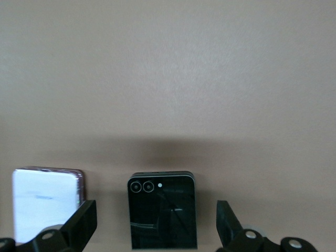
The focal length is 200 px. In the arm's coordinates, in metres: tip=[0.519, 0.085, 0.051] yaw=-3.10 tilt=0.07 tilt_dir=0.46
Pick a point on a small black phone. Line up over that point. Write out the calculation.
Small black phone: at (162, 215)
Spot straight below the gripper: (162, 185)
Gap right in the image: about 0.001 m
Gap up in the image: about -0.032 m
Image right, in the arm's axes = (cos(yaw), sin(yaw)) = (cos(-3.10), sin(-3.10)) = (-0.999, -0.042)
Image up, in the arm's axes = (-sin(yaw), cos(yaw)) = (0.042, -0.999)
Move = gap right * image right + gap up * image up = 0.001 * (-0.999, -0.042) + (-0.032) * (0.042, -0.999) = (-0.002, 0.032) m
New position = tip + move = (0.519, 0.085) + (-0.002, 0.032) = (0.517, 0.117) m
Length of the move = sqrt((-0.002)^2 + 0.032^2) = 0.032 m
Lined up before the move (within 0.02 m)? 0.032 >= 0.02, so no
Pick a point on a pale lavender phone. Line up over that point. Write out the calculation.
Pale lavender phone: at (44, 201)
Spot straight below the gripper: (162, 185)
Gap right in the image: about -0.129 m
Gap up in the image: about -0.022 m
Image right, in the arm's axes = (cos(yaw), sin(yaw)) = (cos(-3.10), sin(-3.10)) = (-0.999, -0.042)
Image up, in the arm's axes = (-sin(yaw), cos(yaw)) = (0.042, -0.999)
Move = gap right * image right + gap up * image up = -0.129 * (-0.999, -0.042) + (-0.022) * (0.042, -0.999) = (0.128, 0.027) m
New position = tip + move = (0.519, 0.085) + (0.128, 0.027) = (0.647, 0.112) m
Length of the move = sqrt(0.128^2 + 0.027^2) = 0.131 m
Lined up before the move (within 0.02 m)? 0.131 >= 0.02, so no
